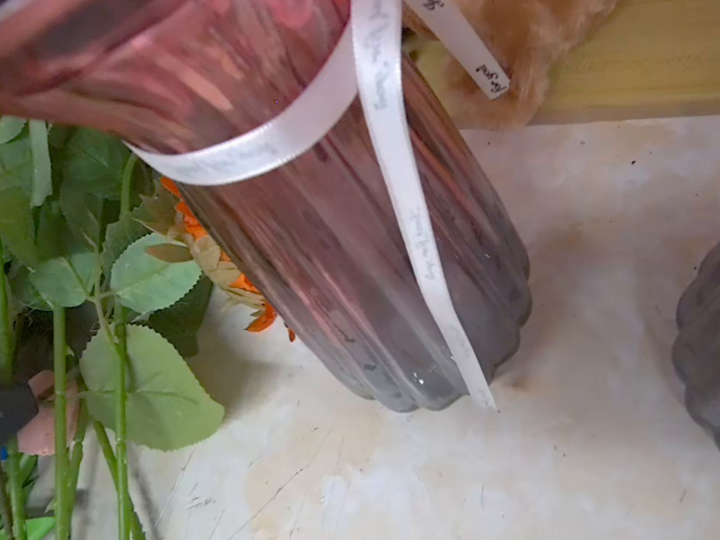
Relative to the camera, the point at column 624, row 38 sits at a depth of 262 millimetres.
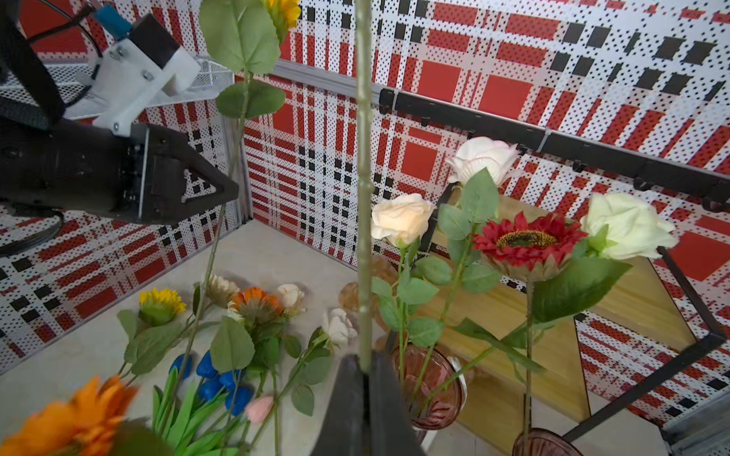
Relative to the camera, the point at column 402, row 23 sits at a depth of 458 millimetres.
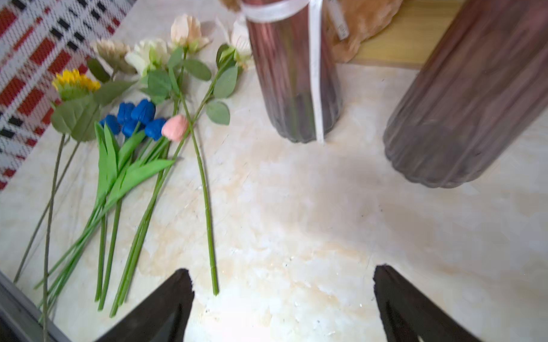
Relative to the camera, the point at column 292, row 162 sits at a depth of 289 millimetres.
